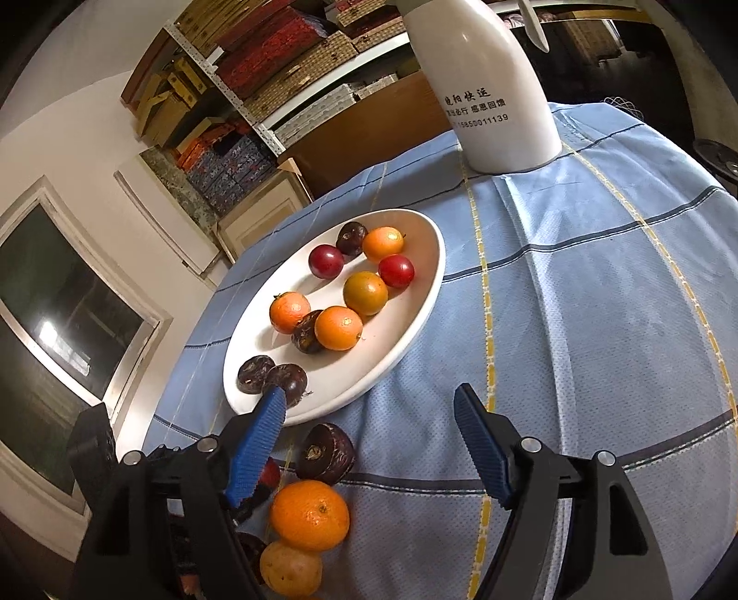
[INFO] camera depth of the small orange seen at x=308, y=513: 12 cm.
[INFO] distant one of the red fruit seen at x=395, y=269, the dark brown fruit seen at x=326, y=459: The red fruit.
[INFO] the white oval plate depth estimate: 22 cm.
